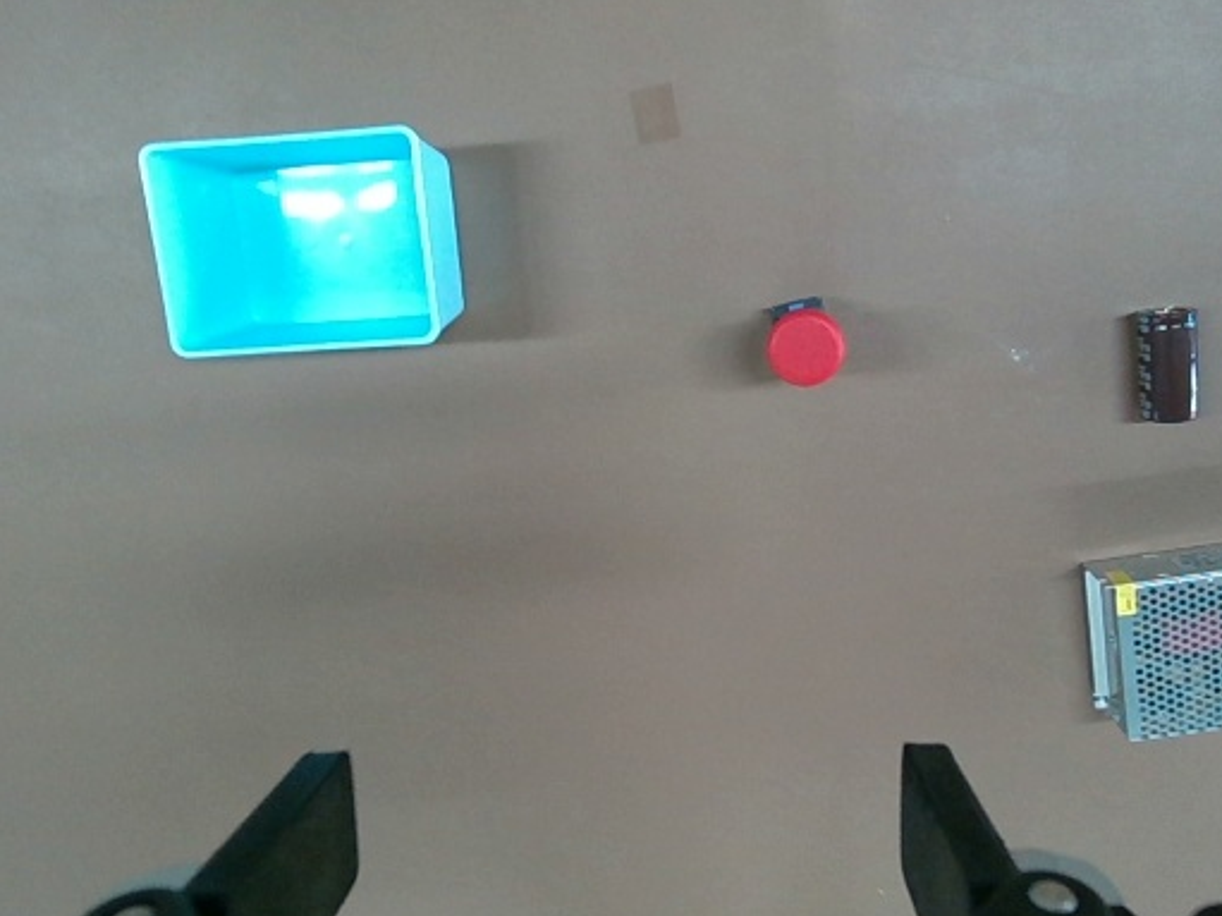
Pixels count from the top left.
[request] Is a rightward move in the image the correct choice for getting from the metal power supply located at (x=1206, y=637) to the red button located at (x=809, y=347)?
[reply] no
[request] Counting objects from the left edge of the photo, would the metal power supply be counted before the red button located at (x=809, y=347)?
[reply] no
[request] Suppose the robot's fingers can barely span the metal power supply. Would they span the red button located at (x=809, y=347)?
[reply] yes
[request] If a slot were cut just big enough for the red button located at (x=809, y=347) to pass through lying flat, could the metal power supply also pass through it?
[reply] no
